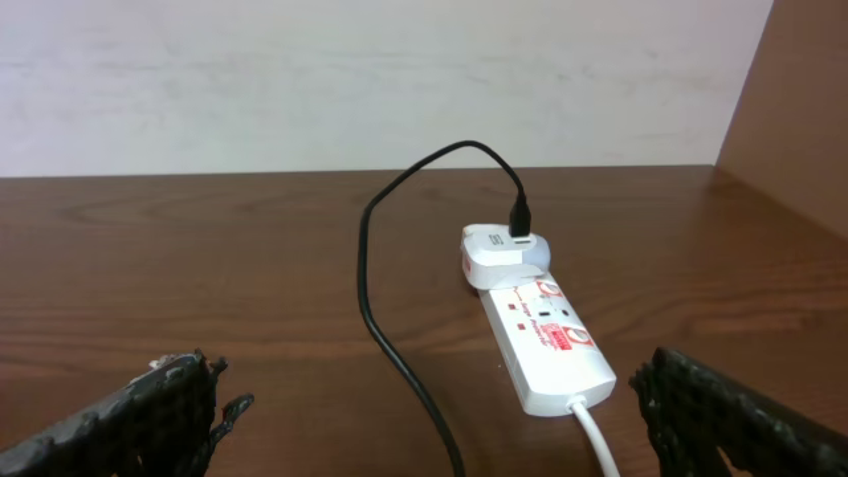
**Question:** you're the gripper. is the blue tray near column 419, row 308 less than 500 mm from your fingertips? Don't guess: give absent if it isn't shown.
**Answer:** absent

**Question:** Does the socket near column 543, row 330 appear on the right-hand side relative to the gripper? Don't guess: give absent if it isn't shown.
**Answer:** yep

